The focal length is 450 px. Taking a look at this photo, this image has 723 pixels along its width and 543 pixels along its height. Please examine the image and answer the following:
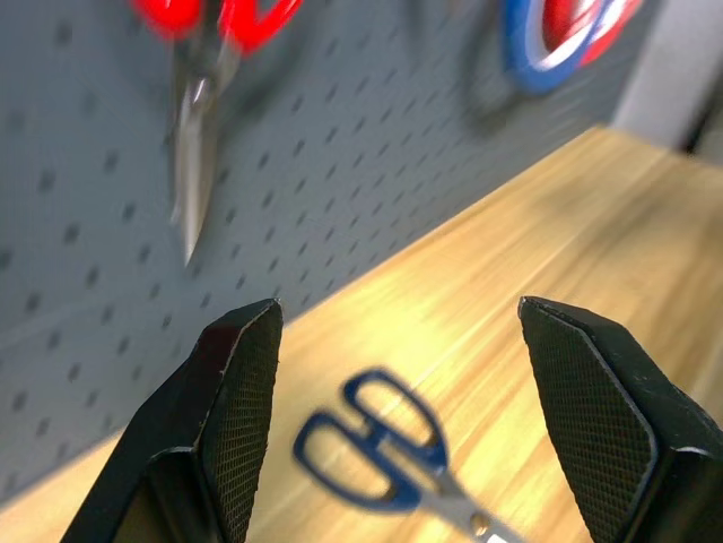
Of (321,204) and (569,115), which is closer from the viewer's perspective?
(321,204)

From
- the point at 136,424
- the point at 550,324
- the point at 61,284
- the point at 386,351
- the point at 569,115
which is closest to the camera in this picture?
the point at 136,424

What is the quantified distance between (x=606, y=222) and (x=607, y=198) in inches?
1.89

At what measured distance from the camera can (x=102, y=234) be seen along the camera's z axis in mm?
197

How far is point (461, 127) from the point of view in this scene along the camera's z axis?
0.358 meters

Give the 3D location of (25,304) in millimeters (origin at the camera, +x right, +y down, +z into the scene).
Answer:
(-146, 13, 191)

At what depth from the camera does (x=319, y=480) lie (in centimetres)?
24.9

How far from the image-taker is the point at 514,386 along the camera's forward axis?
0.298 m

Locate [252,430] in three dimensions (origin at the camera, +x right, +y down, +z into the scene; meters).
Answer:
(-0.019, 0.028, 0.079)

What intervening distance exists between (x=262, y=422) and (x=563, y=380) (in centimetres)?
5.9

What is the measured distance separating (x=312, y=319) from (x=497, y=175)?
25.3 cm

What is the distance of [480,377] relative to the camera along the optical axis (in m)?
0.302

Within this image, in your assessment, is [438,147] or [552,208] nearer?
[438,147]

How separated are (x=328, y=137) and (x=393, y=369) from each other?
157mm

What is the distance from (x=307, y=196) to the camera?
11.02 inches

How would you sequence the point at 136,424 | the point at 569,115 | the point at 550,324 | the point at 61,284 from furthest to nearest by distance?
the point at 569,115
the point at 61,284
the point at 550,324
the point at 136,424

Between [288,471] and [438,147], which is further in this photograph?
[438,147]

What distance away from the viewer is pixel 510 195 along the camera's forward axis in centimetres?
46.2

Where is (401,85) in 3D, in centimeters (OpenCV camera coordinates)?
(2.6, -12.0, 28.1)

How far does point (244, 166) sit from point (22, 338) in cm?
13.0

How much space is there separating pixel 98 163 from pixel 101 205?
1.9 centimetres

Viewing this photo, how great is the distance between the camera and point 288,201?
0.271 metres

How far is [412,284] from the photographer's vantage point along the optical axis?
0.363 m
